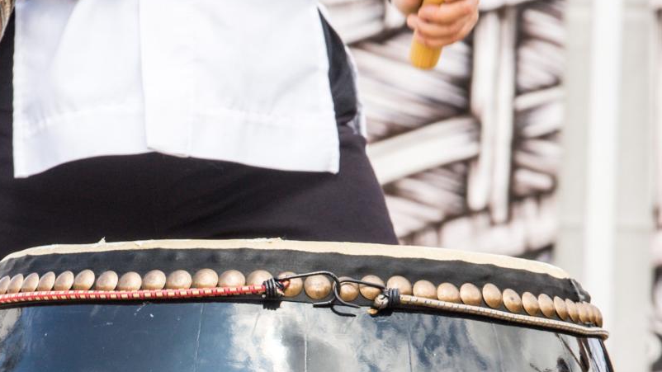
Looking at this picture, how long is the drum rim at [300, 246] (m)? Roughly 0.5 m
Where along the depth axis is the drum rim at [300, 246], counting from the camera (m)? Roughly 2.0 m
